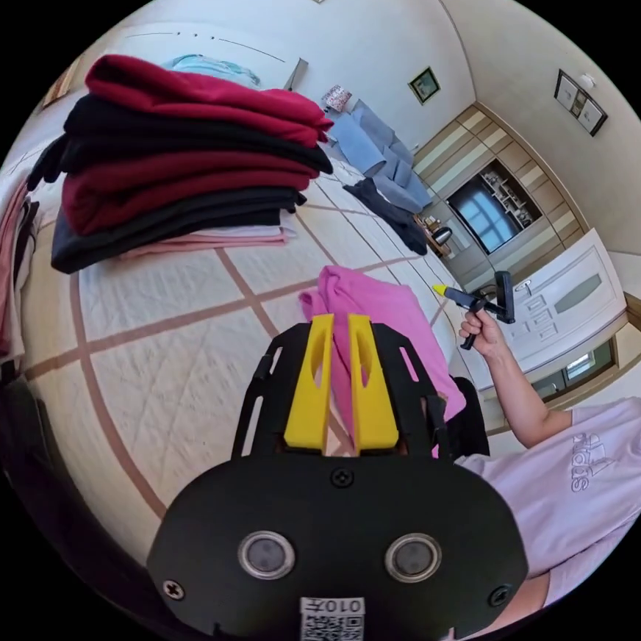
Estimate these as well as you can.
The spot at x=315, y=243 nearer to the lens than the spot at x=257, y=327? No
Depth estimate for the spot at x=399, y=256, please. 569 mm
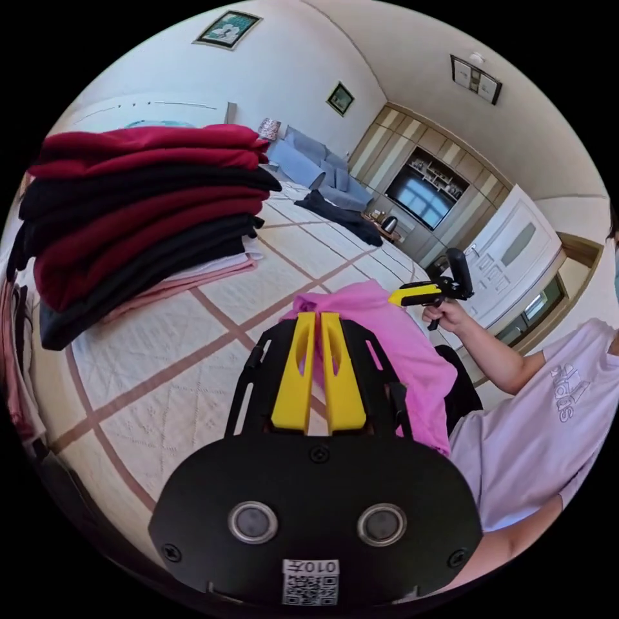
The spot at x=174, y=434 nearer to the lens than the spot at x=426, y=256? Yes
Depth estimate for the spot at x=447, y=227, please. 2591 mm
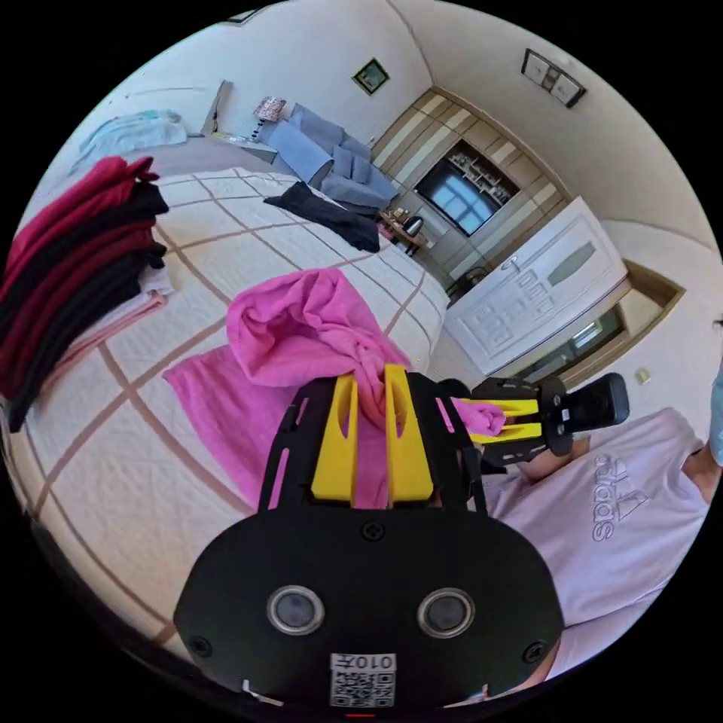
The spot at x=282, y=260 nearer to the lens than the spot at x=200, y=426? No
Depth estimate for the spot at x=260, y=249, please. 352 mm
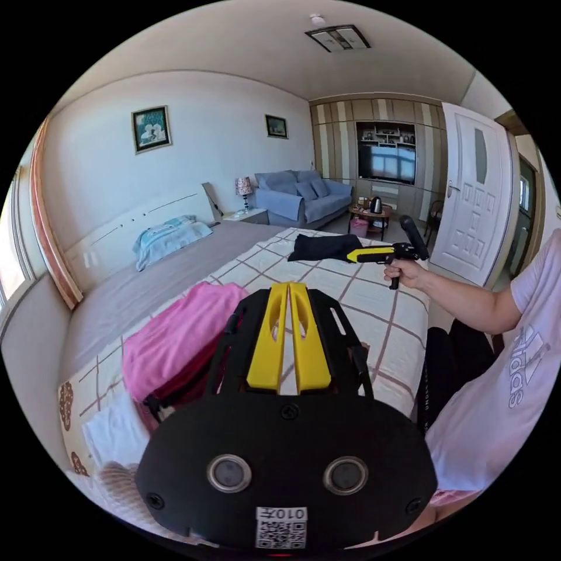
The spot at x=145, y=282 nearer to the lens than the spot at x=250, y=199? Yes
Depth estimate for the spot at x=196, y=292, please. 392 mm
